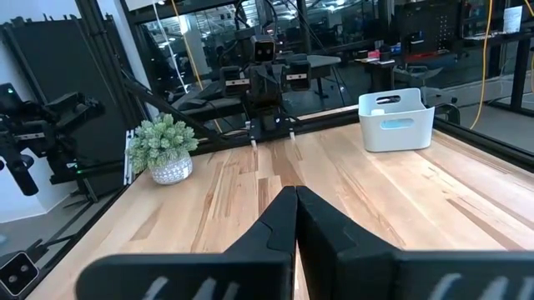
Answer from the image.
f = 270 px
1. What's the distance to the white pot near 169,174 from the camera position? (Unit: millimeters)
582 mm from the camera.
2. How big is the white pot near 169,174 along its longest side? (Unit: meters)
around 0.088 m
